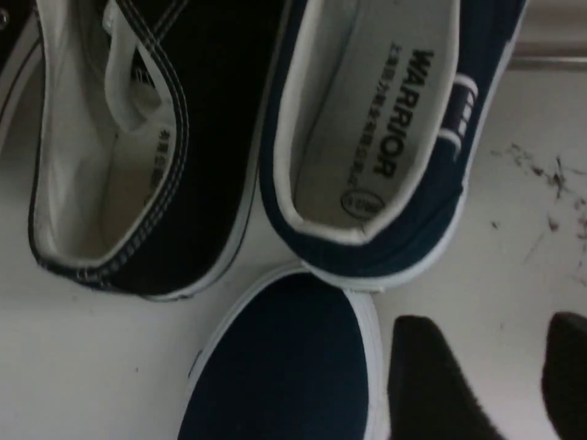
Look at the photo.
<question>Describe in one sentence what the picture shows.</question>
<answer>Several dark shoes with white trim lie close together on a pale, scuffed surface, with the dark tips of a gripper at the lower right.</answer>
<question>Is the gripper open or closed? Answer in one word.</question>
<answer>Open</answer>
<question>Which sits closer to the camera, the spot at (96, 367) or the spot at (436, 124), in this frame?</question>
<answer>spot at (436, 124)</answer>
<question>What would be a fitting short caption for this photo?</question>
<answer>Dark canvas shoes on a pale surface</answer>
